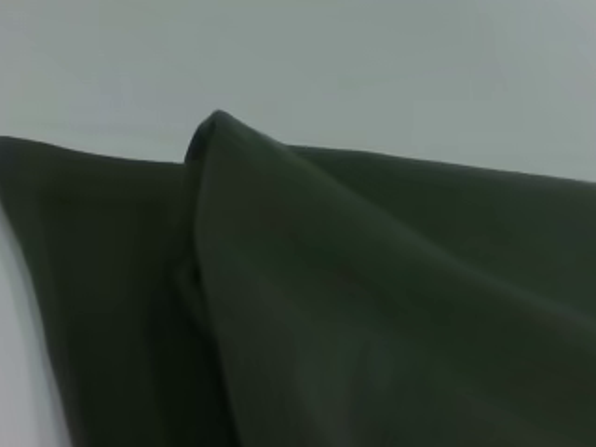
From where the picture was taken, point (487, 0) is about 56.3 centimeters away.
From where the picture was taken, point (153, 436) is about 26.5 centimeters away.
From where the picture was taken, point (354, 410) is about 28.5 centimeters away.
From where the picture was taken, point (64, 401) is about 26.5 centimeters away.
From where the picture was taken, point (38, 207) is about 31.9 centimeters away.
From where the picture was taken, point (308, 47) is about 46.0 centimeters away.
